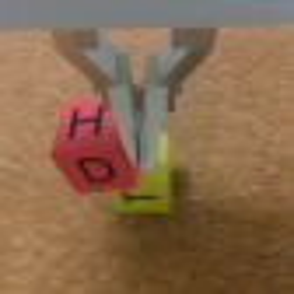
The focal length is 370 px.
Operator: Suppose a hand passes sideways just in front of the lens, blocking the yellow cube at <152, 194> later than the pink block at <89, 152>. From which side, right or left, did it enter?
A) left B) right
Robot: A
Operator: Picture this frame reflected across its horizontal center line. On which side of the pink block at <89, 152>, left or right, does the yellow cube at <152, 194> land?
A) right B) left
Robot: A
